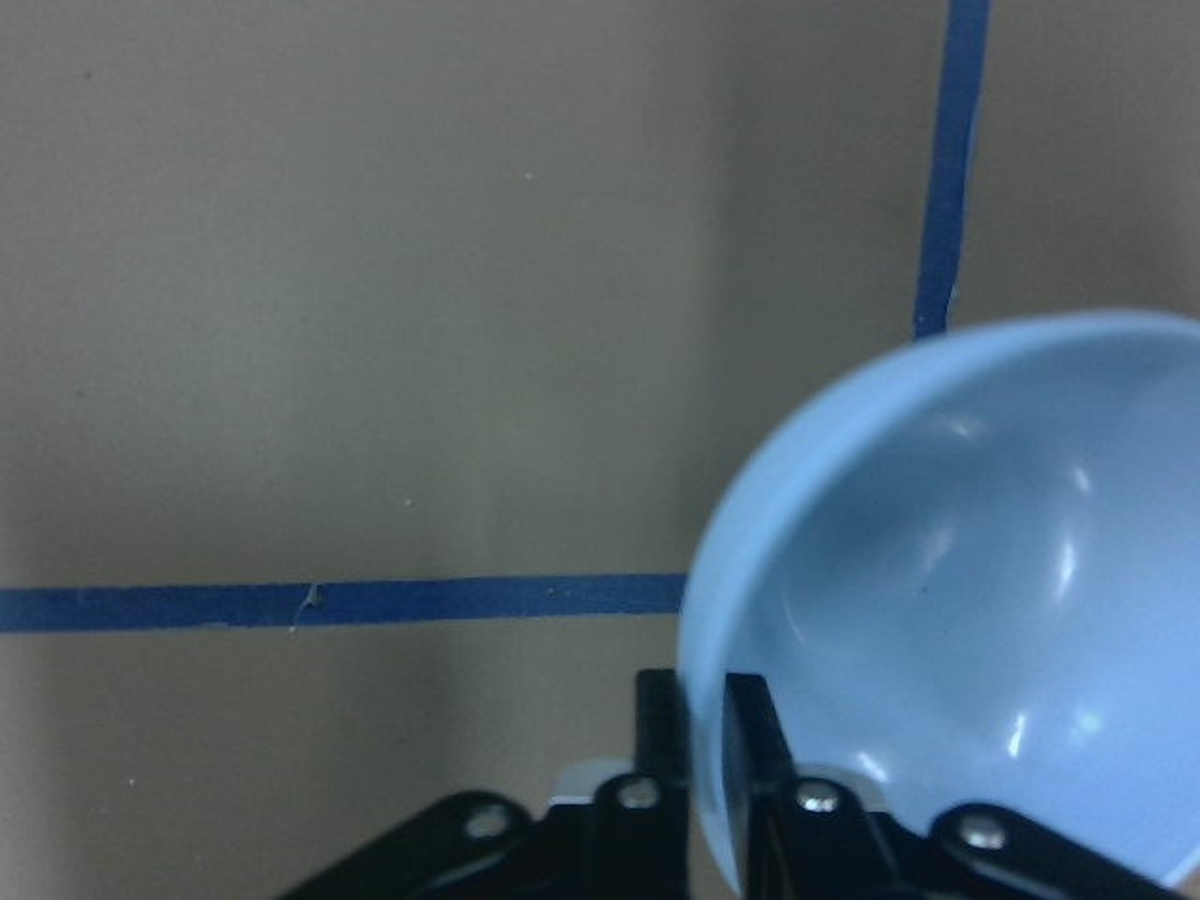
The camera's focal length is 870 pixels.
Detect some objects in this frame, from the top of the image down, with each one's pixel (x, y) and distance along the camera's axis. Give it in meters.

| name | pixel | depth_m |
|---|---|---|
| blue tape | [964, 45] | 0.199 |
| blue tape | [364, 602] | 0.202 |

